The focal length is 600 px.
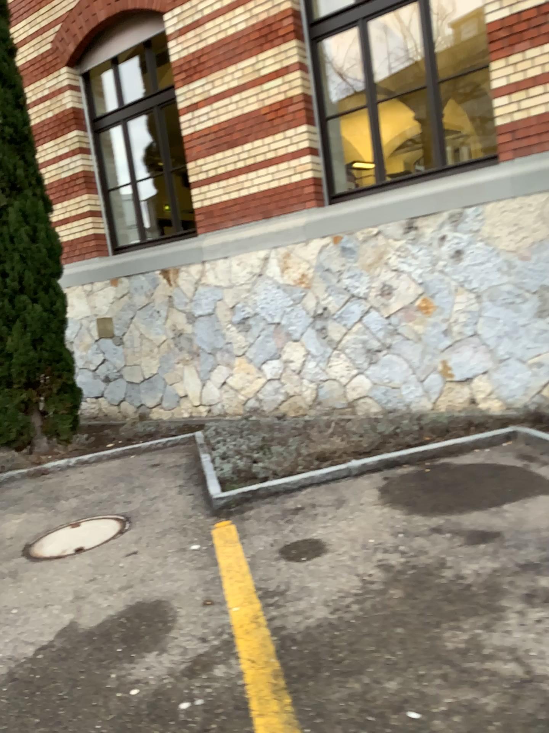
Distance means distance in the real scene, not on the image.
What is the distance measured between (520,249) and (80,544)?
152 inches

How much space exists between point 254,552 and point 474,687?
4.98ft

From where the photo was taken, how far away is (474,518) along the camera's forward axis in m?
3.21

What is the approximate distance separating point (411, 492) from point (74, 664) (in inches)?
84.3

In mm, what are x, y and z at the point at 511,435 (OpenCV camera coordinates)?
(1786, 574, 4508)

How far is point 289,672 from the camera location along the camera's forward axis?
221 cm

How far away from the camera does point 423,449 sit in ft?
14.6

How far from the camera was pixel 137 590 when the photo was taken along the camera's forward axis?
10.1ft

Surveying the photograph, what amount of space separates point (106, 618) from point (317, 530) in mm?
1228

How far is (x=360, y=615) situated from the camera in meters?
2.49

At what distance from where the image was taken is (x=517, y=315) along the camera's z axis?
4.80 m

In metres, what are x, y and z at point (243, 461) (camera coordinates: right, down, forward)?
(-0.23, 0.77, 4.53)

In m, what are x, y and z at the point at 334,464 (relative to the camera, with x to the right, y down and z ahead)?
(0.46, 0.79, 4.52)

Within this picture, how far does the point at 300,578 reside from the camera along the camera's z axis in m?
2.90

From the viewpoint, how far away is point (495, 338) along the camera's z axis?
16.4 feet

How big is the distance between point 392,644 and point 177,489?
2.70 m

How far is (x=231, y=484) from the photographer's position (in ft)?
14.4

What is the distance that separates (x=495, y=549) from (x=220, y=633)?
4.34 ft
